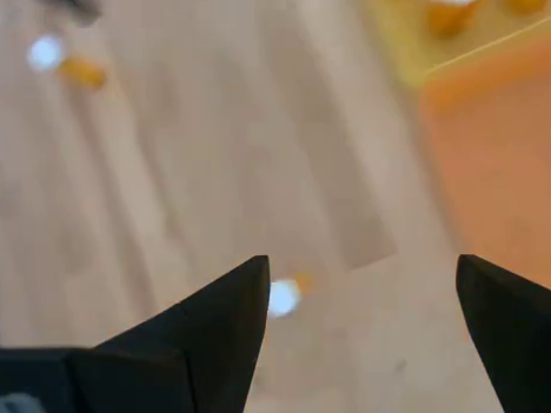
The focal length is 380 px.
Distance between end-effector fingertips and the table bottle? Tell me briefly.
Distance from the claw tips to the table bottle is estimated at 0.19 m.

